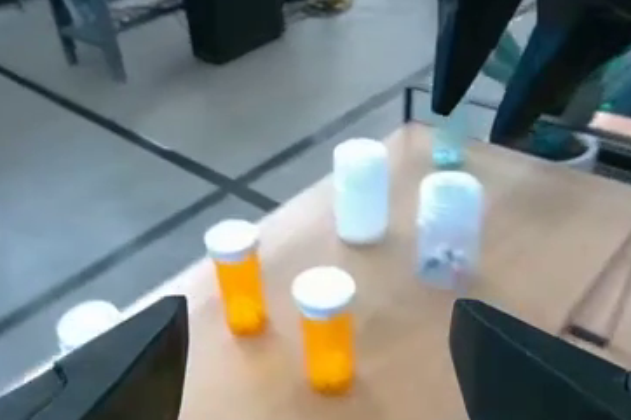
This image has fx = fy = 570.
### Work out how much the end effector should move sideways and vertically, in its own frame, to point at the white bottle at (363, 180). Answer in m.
Right by 0.040 m, down by 0.033 m

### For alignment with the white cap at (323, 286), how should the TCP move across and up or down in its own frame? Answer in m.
Right by 0.008 m, down by 0.051 m

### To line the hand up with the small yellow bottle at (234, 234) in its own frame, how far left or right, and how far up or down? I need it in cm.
Left by 3.3 cm, down by 4.3 cm

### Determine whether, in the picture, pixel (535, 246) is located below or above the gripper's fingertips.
Above

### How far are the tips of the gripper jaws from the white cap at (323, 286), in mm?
Approx. 134 mm

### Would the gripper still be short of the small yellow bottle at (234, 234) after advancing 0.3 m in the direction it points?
No

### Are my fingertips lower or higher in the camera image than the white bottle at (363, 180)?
Lower

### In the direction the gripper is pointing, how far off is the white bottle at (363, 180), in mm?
Approx. 232 mm

